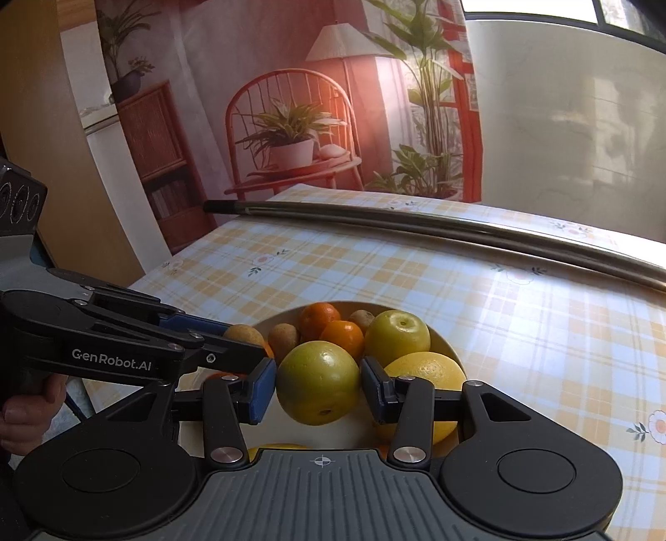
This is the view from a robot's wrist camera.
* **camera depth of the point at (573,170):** 0.908 m.
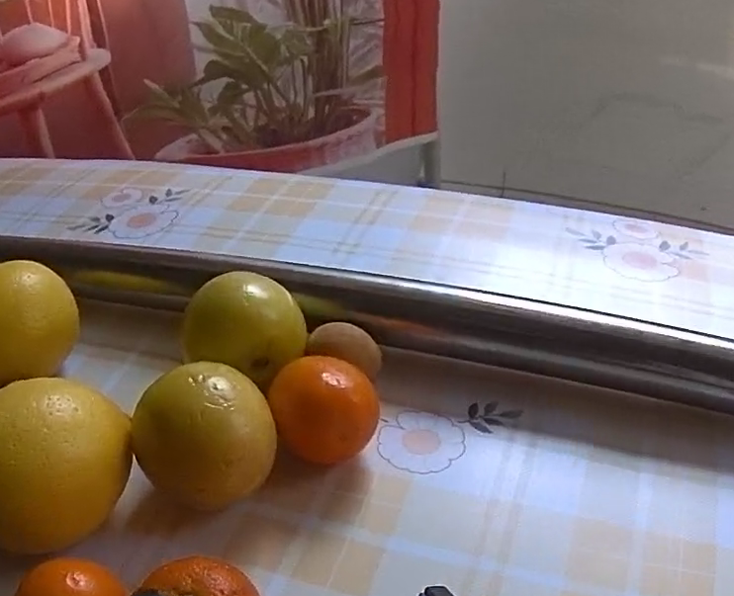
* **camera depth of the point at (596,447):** 0.252 m.
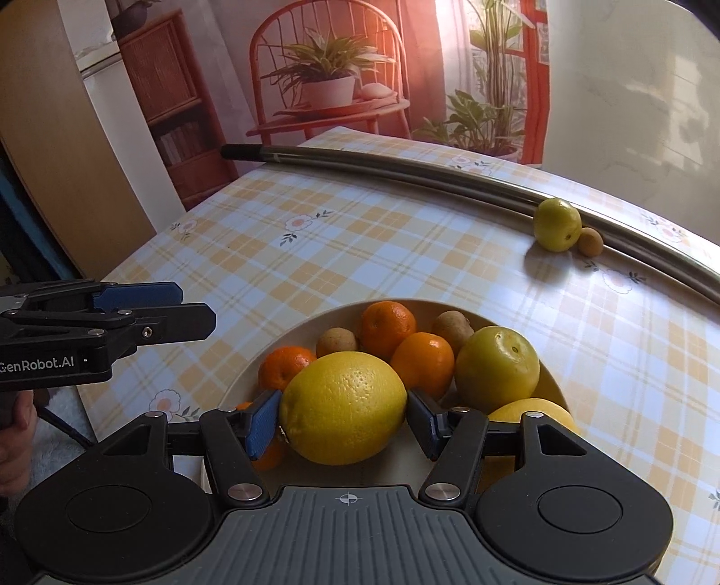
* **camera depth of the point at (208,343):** 0.257 m.
